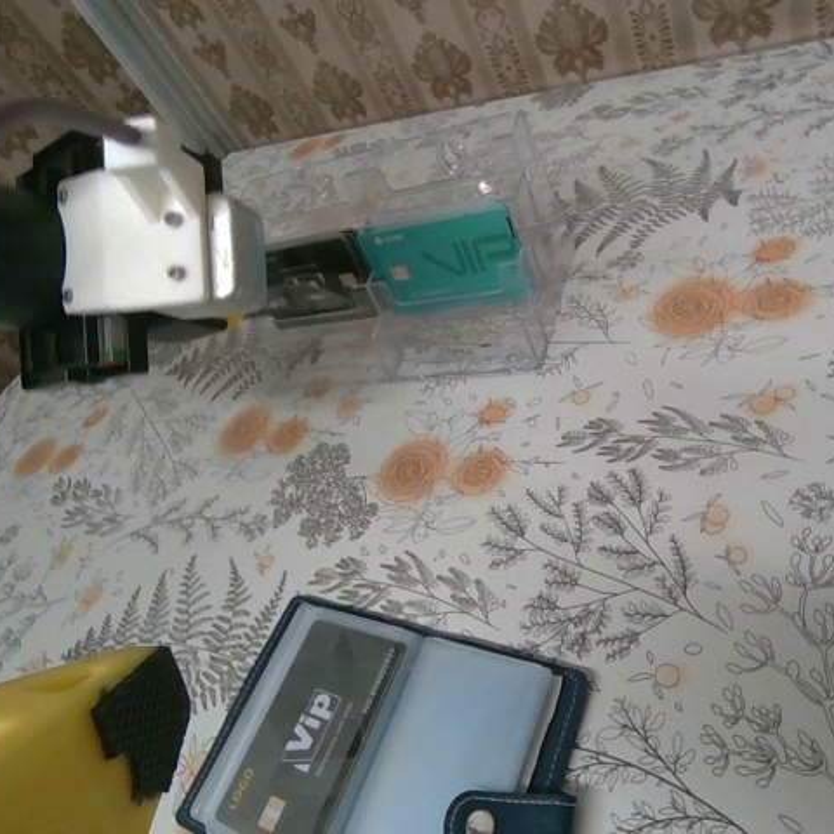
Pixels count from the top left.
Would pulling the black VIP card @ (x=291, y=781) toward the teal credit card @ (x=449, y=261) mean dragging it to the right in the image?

Yes.

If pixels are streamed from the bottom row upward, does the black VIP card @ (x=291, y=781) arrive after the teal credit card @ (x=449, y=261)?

No.

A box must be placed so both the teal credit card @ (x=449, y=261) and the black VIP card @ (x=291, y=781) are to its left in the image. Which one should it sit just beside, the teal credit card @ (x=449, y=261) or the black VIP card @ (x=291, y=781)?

The teal credit card.

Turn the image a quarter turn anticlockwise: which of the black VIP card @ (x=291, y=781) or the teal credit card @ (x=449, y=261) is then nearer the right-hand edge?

The black VIP card.

